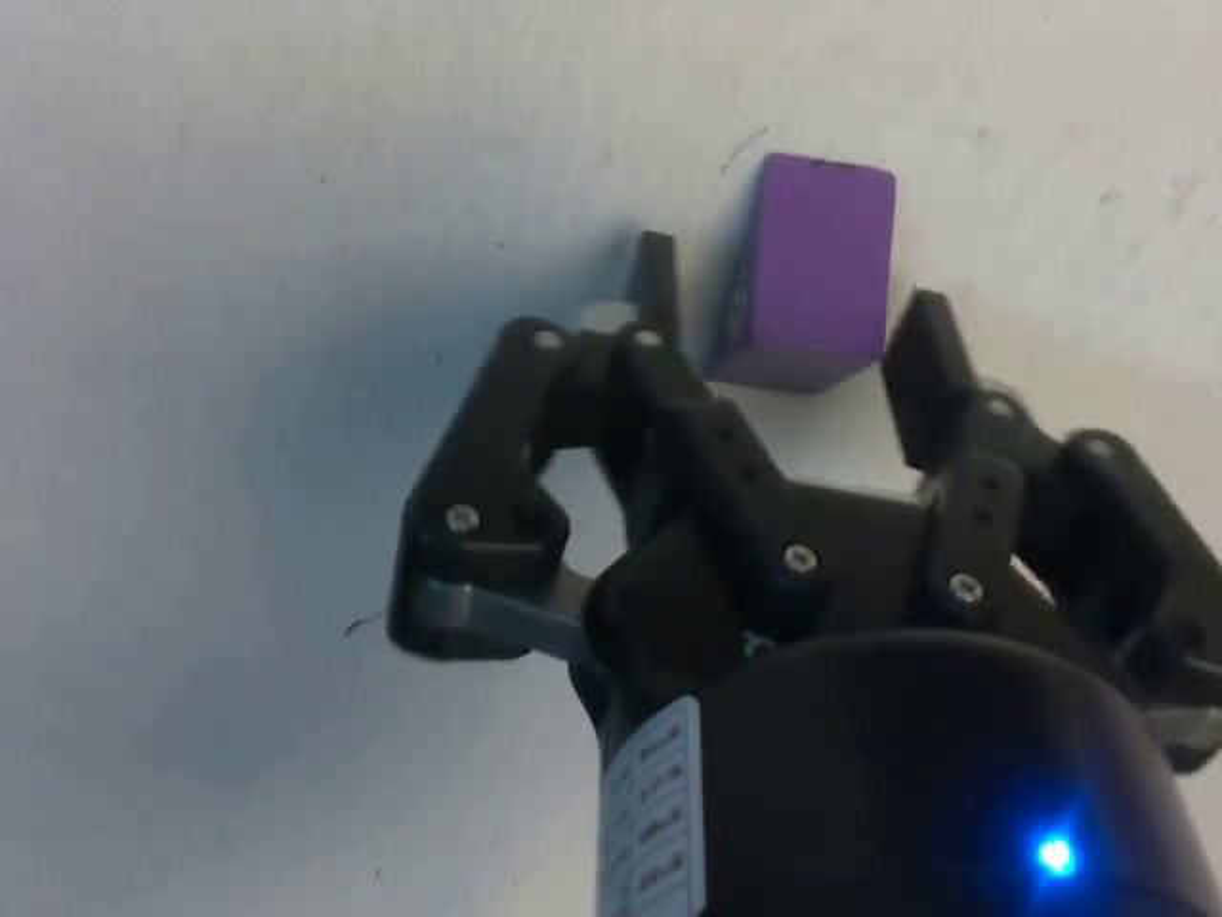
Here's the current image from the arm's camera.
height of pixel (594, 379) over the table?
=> Its height is 0.072 m.
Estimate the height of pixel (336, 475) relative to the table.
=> Its height is 0.000 m.
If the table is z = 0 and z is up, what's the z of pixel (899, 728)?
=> Its height is 0.160 m.
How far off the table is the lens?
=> The camera is at 0.231 m.
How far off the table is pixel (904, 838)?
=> It's 0.172 m up.
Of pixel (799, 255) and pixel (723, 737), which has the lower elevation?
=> Pixel (799, 255) is lower.
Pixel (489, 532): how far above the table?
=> Its height is 0.117 m.
